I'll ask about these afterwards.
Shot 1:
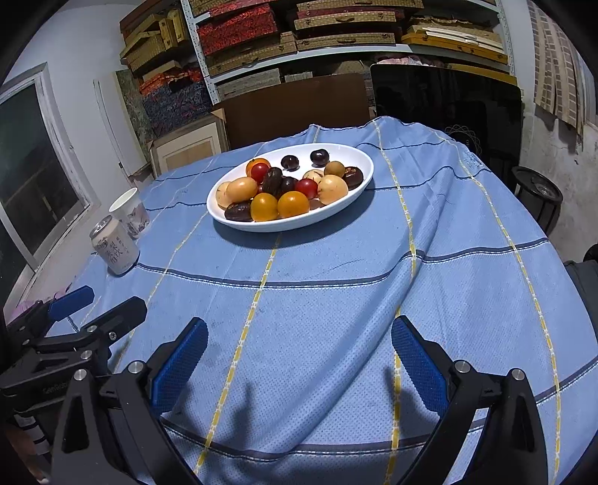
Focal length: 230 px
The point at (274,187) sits 28.1 centimeters from the camera.
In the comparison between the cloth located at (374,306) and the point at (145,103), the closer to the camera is the cloth located at (374,306).
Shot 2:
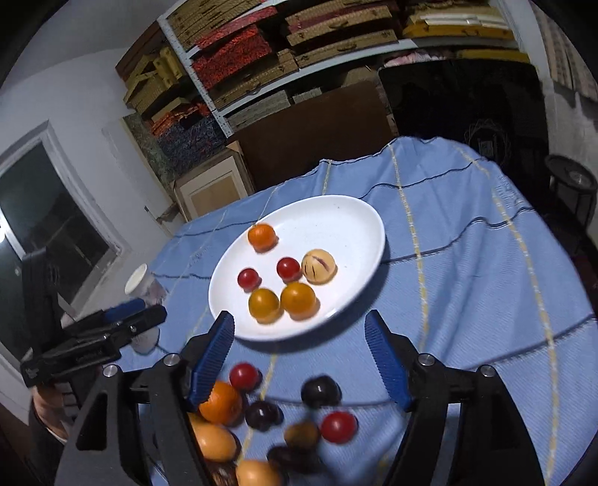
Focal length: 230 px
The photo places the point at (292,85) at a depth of 100.7 centimeters.
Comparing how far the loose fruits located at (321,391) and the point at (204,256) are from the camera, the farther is the point at (204,256).
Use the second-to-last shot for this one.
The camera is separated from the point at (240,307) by 21.8 centimeters.
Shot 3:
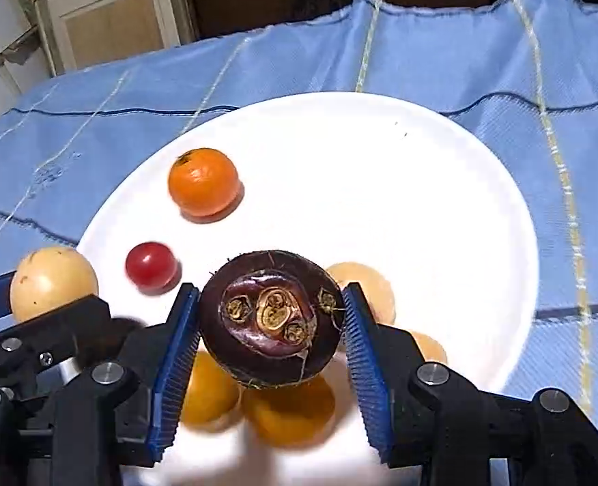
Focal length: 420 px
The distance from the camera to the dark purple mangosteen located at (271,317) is 11.0 centimeters.
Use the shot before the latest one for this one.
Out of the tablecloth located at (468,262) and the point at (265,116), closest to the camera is the tablecloth located at (468,262).
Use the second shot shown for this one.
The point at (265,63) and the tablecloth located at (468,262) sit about 124.6 centimeters from each other.
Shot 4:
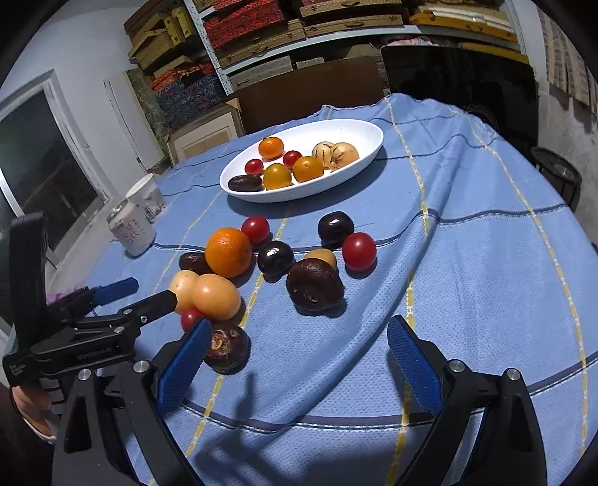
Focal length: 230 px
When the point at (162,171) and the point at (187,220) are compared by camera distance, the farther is the point at (162,171).
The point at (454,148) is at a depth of 22.7 centimeters.
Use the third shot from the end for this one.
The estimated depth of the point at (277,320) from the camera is 25.8 centimeters.
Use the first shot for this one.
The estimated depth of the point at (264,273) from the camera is 24.3 centimeters.
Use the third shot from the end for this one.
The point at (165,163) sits 143.7 centimeters from the camera.
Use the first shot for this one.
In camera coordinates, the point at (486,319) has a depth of 14.4 centimeters.
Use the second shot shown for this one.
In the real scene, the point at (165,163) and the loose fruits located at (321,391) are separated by 183.7 centimeters, point to point.
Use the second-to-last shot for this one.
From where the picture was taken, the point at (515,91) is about 26.9 centimeters away.
